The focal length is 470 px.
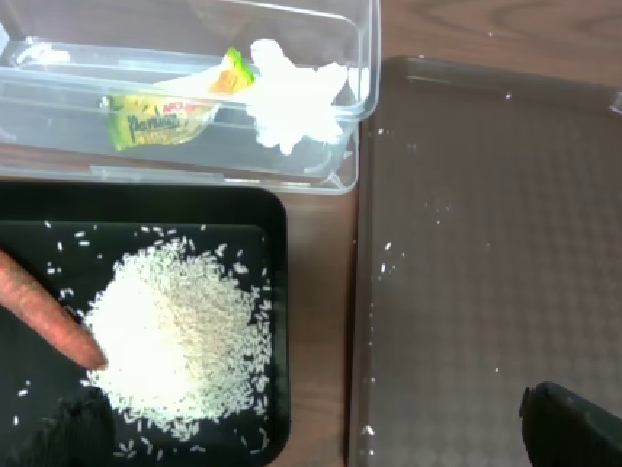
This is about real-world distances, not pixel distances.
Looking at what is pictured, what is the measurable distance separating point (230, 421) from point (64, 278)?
0.510 feet

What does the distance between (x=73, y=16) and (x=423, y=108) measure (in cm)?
31.7

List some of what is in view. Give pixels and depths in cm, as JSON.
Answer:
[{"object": "rice", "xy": [173, 329], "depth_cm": 32.4}, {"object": "orange stick", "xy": [29, 300], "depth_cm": 30.4}, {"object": "yellow-green wrapper", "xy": [160, 118], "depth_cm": 33.3}]

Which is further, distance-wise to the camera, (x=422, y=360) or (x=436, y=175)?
(x=436, y=175)

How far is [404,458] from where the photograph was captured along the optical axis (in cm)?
30.2

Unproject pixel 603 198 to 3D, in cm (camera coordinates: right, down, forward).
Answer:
(26.5, -3.2, 42.2)

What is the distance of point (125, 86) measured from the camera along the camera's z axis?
11.80 inches

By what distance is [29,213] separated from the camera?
34.8cm

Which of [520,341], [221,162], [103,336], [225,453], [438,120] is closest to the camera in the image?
[225,453]

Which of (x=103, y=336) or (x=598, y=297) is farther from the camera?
(x=598, y=297)

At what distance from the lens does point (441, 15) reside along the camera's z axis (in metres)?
0.520

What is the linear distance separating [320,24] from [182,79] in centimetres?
13.2

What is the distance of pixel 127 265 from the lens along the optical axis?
1.129ft

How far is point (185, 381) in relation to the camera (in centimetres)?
30.9

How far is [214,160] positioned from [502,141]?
0.867ft

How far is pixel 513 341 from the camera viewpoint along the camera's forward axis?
13.73 inches

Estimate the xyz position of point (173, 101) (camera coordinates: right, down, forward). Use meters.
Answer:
(-0.090, -0.086, 0.310)

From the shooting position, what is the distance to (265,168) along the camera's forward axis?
392mm
